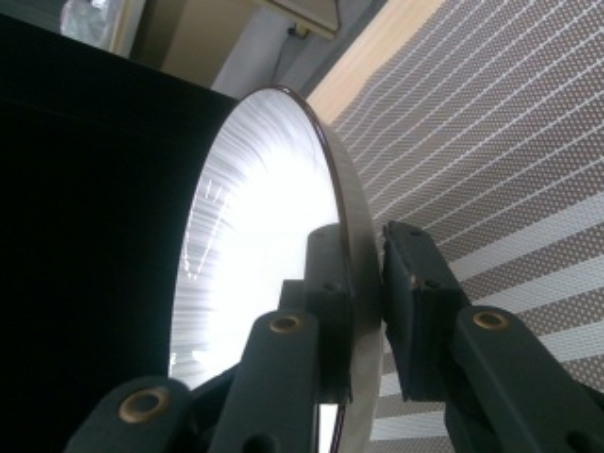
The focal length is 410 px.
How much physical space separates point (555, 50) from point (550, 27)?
0.042ft

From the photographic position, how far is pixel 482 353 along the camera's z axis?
5.9 centimetres

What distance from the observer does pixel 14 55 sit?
1.230 m

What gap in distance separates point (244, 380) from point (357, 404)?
0.038 meters

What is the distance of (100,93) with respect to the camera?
134.9cm

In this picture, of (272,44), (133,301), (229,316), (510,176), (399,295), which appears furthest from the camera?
(272,44)

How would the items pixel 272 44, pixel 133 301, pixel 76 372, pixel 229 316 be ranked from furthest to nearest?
1. pixel 272 44
2. pixel 133 301
3. pixel 76 372
4. pixel 229 316

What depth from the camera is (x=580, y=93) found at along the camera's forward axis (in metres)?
0.165

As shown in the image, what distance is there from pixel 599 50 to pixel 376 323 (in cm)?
15.8

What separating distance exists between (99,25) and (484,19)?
1959mm

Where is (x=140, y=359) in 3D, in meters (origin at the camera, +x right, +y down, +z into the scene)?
(-0.496, 0.412, 1.299)

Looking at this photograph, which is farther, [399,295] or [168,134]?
[168,134]

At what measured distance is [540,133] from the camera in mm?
178

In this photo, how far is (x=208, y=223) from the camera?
24.0 cm

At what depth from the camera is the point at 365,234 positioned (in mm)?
102

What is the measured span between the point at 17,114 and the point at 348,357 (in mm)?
1489

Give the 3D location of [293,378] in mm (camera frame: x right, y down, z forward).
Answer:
(-1, 21, 57)

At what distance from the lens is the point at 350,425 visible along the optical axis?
84 mm

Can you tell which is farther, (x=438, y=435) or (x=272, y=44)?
(x=272, y=44)

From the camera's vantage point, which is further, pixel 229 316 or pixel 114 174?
pixel 114 174

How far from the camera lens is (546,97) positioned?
0.178 m

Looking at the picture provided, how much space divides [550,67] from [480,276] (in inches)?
4.00

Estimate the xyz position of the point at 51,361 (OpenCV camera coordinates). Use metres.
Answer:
(-0.688, 0.373, 1.171)
